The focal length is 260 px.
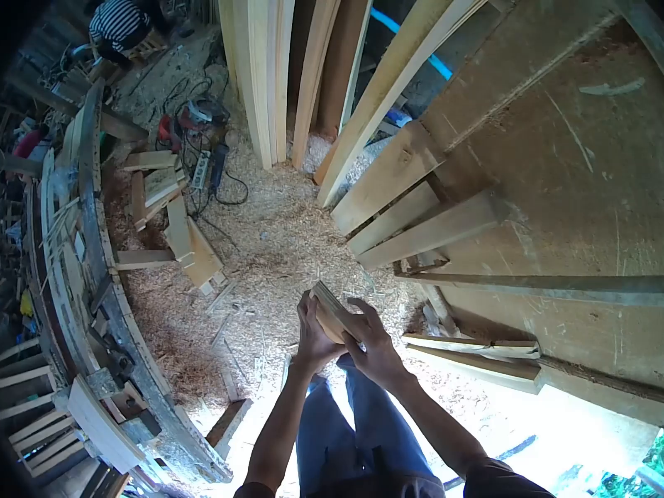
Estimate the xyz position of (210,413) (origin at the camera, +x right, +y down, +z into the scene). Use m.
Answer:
(-0.684, 0.883, 1.066)

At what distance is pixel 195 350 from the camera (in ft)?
3.753

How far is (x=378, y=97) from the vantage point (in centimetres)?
42.3

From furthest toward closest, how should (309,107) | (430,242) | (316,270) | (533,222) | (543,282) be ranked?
(316,270) > (309,107) > (430,242) > (533,222) > (543,282)

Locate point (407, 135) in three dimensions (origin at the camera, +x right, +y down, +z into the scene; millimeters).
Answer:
(165, -259, 519)

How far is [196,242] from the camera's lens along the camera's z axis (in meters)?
1.173

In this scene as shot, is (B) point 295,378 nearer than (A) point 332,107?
Yes

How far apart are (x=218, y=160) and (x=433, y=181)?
103.8cm

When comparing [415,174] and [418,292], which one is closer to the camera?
[415,174]

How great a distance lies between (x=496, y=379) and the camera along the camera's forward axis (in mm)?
611

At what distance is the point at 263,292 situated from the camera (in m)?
1.201

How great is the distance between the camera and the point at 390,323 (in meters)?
1.164

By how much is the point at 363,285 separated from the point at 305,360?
71.6 centimetres

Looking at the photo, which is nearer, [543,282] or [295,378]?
[543,282]

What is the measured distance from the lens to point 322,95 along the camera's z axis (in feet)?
2.958

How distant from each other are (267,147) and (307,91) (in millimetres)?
370

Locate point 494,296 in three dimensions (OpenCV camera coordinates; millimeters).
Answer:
(475, 138, 633)

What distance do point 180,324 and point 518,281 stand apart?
4.637 feet

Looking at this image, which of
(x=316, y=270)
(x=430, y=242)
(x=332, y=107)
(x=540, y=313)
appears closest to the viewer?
(x=540, y=313)

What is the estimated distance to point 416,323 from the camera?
1.183 meters

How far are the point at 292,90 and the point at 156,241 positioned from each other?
3.402 ft

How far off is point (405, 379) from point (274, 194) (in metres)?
1.007

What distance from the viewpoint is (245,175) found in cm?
118.3
